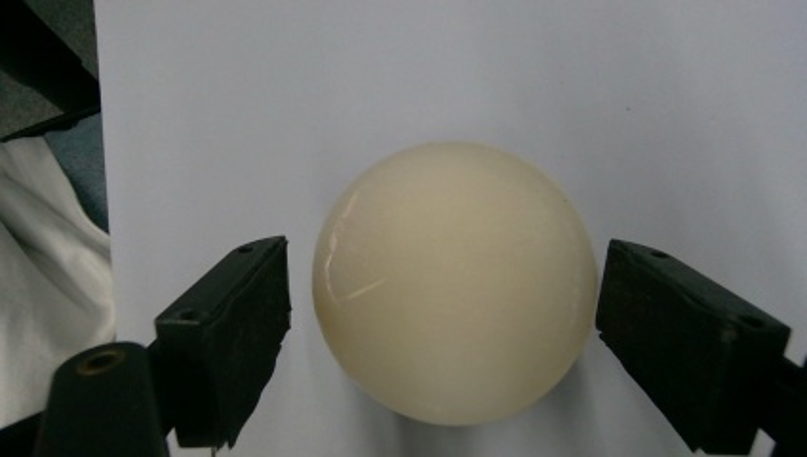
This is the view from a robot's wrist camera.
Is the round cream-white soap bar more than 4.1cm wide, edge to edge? yes
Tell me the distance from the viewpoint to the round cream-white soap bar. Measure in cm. 9
